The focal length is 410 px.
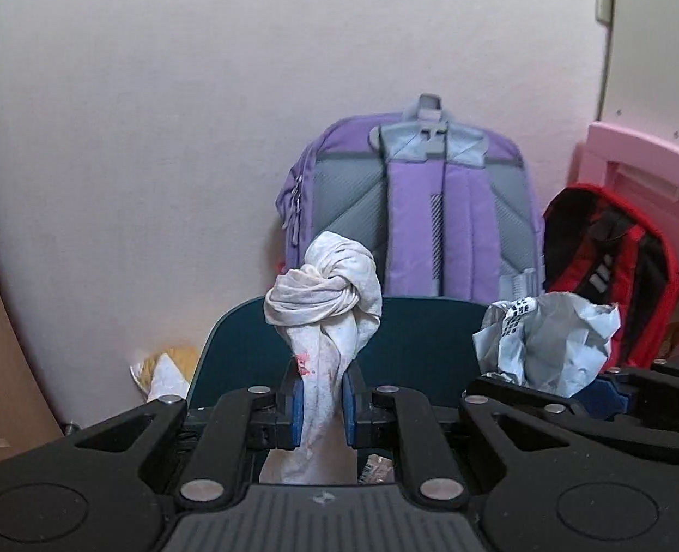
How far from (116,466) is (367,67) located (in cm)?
52.8

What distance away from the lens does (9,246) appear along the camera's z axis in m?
0.502

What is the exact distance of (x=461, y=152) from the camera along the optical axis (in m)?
0.458

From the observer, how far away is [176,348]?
0.639 meters

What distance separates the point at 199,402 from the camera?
211 mm

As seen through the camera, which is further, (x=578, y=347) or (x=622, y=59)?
(x=622, y=59)

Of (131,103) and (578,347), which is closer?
(578,347)

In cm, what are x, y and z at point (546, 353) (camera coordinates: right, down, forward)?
(7.8, 2.9, 13.8)

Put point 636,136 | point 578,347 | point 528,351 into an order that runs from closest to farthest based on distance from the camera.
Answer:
point 578,347 → point 528,351 → point 636,136

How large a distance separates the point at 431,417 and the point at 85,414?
0.873m

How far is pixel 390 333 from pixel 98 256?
1.556ft

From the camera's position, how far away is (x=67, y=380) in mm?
657

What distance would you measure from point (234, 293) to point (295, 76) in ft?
1.095

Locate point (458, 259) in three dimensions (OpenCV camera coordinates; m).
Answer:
(0.135, -0.019, 0.454)

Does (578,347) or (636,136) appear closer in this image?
(578,347)

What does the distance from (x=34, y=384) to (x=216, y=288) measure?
39.4 centimetres

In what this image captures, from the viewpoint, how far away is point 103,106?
1.452 ft

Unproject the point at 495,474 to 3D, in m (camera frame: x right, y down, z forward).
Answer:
(0.030, 0.038, 0.069)

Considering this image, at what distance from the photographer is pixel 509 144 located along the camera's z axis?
48.1 cm

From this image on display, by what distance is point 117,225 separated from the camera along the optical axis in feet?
1.741

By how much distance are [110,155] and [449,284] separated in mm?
472

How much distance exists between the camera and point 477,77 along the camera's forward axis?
508 millimetres

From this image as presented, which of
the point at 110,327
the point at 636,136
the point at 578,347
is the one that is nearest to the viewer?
the point at 578,347
